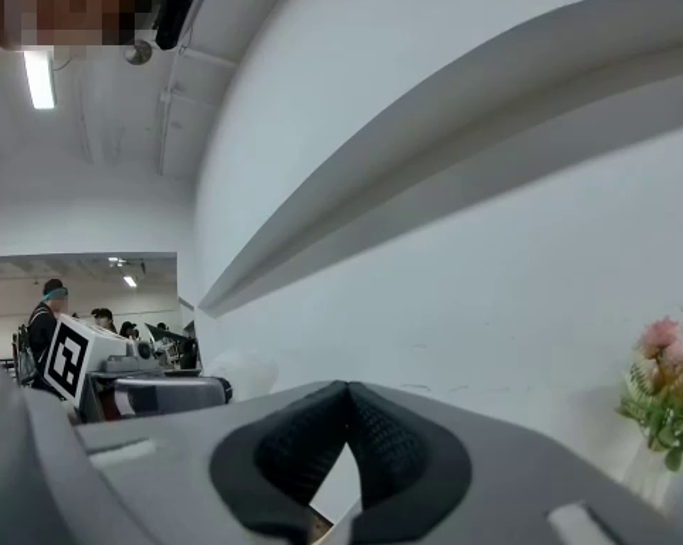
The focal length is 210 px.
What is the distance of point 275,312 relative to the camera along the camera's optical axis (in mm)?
976

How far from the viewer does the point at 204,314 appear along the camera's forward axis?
2.23m

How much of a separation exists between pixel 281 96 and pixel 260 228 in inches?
18.45

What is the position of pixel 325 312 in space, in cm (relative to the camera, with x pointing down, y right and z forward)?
(13.1, -5.4, 69.8)

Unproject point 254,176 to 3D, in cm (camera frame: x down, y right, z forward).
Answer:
(-35.9, -32.5, 73.0)

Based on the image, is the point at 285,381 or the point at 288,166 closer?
the point at 288,166

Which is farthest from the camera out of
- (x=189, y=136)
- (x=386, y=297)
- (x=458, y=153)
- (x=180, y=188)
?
(x=180, y=188)

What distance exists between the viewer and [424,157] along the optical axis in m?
0.44

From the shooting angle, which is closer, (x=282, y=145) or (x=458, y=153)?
(x=458, y=153)

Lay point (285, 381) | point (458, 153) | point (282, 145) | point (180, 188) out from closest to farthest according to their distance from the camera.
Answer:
point (458, 153)
point (282, 145)
point (285, 381)
point (180, 188)

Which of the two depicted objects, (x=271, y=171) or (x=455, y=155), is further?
(x=271, y=171)

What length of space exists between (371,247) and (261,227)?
36.5cm

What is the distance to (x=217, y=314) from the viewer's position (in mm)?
2053

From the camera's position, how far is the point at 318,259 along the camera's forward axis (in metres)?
0.72

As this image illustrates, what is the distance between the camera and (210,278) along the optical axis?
140.0 centimetres

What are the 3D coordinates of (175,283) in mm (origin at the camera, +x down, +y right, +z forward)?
(351, -5431, 5992)

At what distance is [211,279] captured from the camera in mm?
1337

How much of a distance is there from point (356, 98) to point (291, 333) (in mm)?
831

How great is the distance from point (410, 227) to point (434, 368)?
0.32 m

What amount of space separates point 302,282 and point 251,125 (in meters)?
0.75

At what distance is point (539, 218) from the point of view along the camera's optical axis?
279 mm

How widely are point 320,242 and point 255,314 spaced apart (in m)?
0.72

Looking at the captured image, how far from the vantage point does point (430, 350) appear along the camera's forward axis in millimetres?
430
